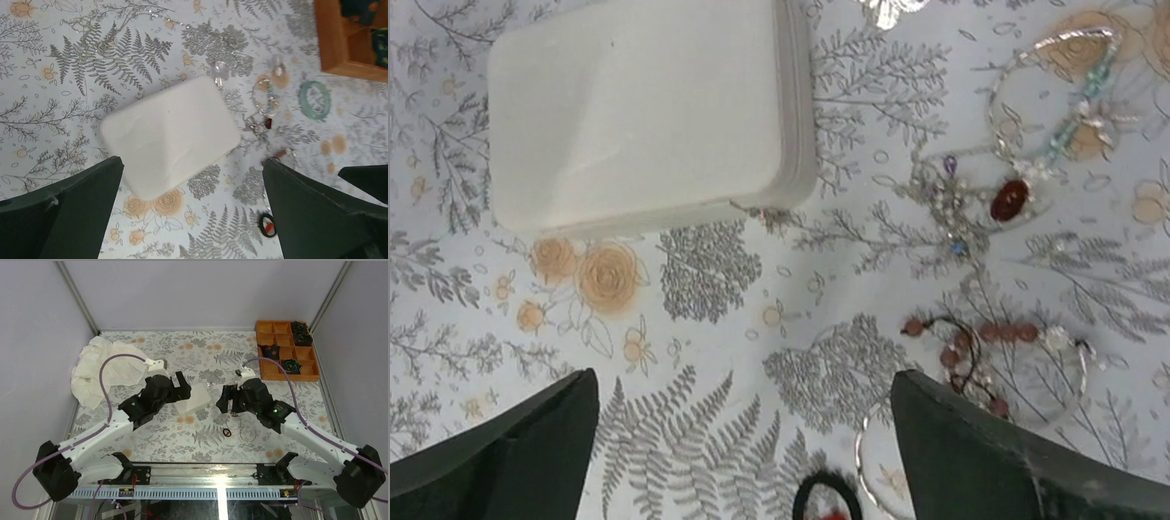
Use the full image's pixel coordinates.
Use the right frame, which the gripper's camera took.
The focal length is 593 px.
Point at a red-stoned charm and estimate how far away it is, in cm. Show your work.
Pixel: (1002, 204)
Edges: (998, 222), (1022, 180)
Span in the image = √((1022 - 998)² + (222 - 180)²) = 48 px
Physical span ≈ 1.9 cm
Depth = focal length × physical span / span in the image = 593 × 1.9 / 48 = 23.5 cm
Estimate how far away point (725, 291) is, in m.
0.30
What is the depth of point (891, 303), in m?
0.27
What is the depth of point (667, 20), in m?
0.26
